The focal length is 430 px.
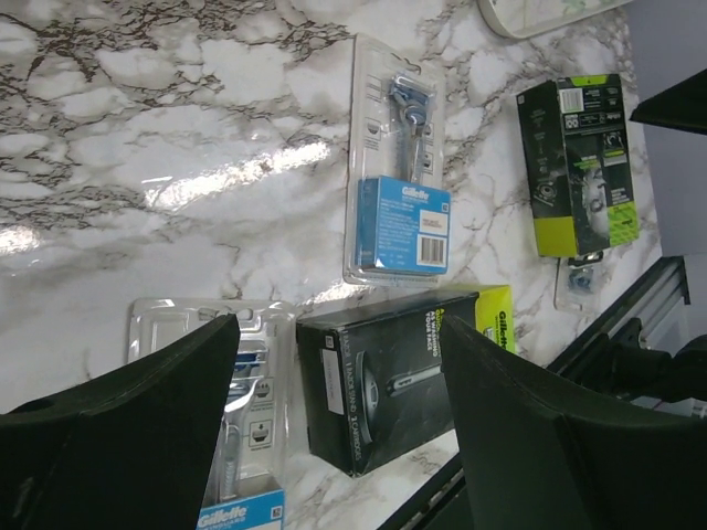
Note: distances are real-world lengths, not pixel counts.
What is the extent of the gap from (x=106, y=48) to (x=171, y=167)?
0.229 feet

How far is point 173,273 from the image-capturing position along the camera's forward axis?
0.837 ft

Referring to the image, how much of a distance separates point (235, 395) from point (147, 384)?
0.20m

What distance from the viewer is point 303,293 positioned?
0.31m

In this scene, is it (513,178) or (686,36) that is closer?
(513,178)

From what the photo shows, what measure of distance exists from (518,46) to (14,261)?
499mm

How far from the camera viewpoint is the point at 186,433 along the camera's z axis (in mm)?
105

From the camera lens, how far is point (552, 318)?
0.51m

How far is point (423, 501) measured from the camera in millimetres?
381

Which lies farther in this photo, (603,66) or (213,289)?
(603,66)

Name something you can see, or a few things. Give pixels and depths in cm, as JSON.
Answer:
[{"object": "flat box", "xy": [387, 375], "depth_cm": 28.4}]

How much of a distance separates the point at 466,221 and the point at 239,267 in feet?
0.76

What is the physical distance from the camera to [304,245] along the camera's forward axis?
1.013 ft

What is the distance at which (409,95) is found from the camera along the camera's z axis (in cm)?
35.9

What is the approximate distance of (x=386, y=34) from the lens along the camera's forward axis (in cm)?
35.7

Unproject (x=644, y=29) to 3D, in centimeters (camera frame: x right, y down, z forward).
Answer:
(45.4, -38.0, 67.4)

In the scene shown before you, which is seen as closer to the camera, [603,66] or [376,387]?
[376,387]

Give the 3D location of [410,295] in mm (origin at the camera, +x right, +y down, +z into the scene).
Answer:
(46, 21, 370)
